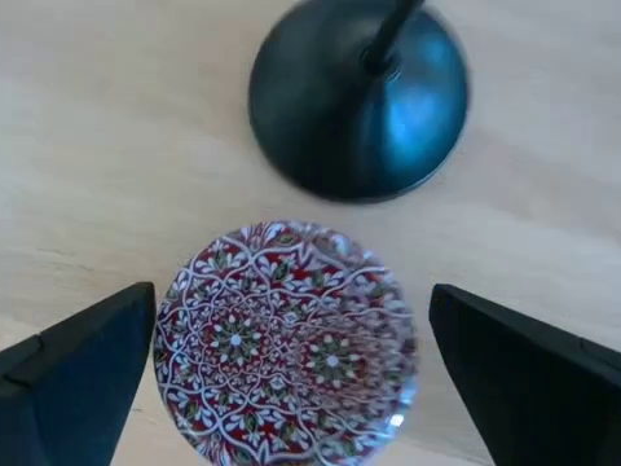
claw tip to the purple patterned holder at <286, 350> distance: 0.6in
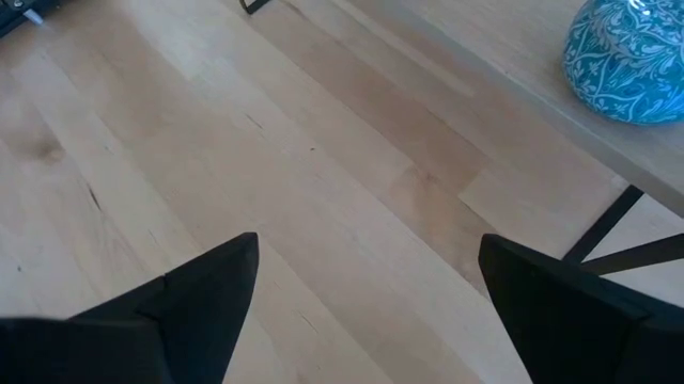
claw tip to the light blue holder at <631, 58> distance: 4.3in
